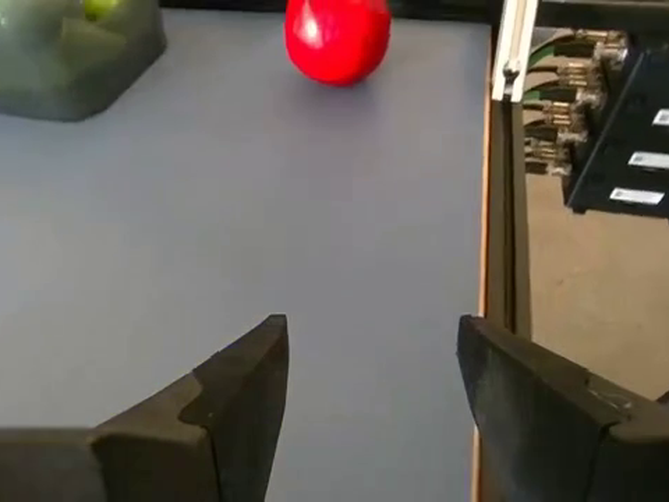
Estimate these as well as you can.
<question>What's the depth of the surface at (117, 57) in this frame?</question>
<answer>~30.4 cm</answer>
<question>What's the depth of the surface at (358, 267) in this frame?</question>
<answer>~21.9 cm</answer>
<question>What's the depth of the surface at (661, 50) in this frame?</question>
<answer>~32.5 cm</answer>
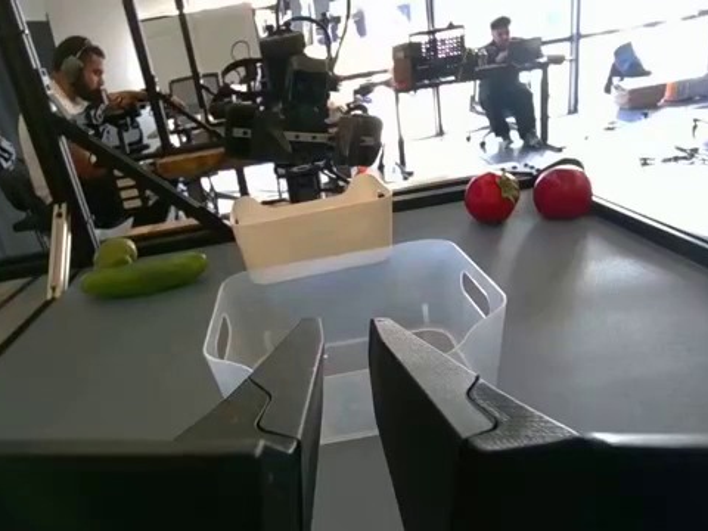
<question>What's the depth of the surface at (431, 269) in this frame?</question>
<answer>~40.7 cm</answer>
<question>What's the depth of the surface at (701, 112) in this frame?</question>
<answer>~375.0 cm</answer>
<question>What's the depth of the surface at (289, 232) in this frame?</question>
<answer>~55.5 cm</answer>
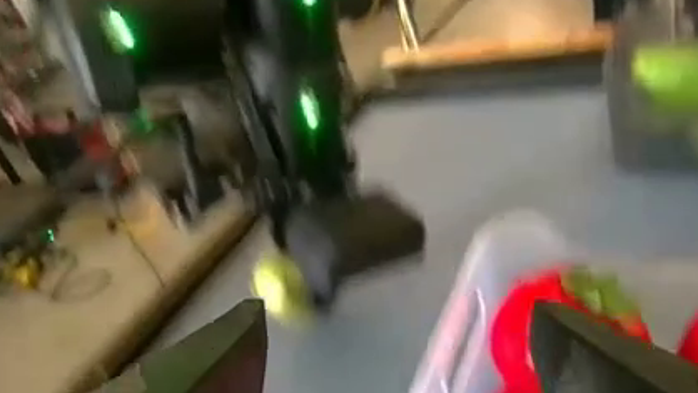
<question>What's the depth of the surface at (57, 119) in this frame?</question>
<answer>~283.2 cm</answer>
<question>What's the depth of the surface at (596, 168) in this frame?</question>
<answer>~43.0 cm</answer>
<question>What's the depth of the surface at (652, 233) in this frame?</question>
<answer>~35.0 cm</answer>
